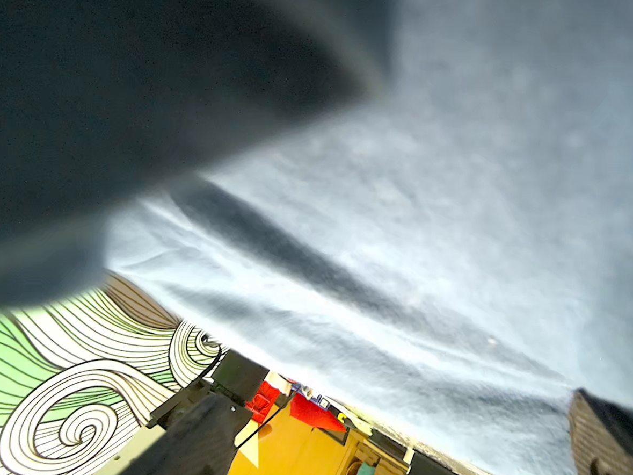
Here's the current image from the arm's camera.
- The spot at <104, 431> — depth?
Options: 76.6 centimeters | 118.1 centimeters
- 76.6 centimeters
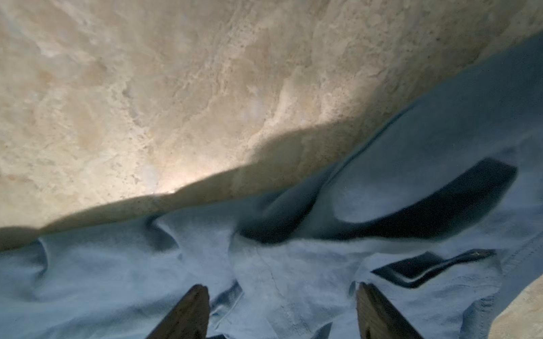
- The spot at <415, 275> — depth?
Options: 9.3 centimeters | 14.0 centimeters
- 14.0 centimeters
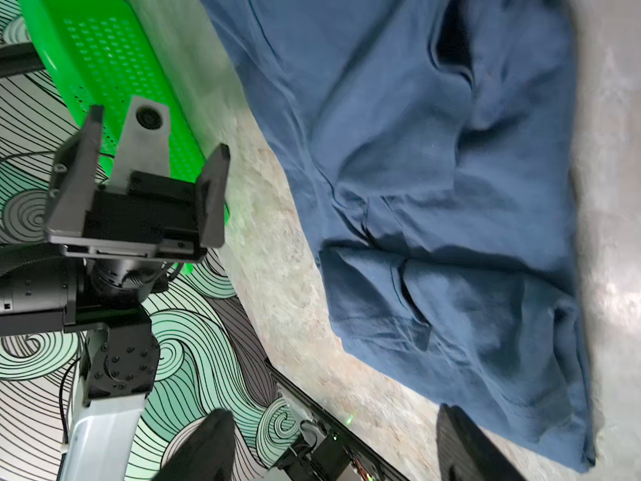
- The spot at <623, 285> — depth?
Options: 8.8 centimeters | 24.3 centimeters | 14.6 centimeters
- 14.6 centimeters
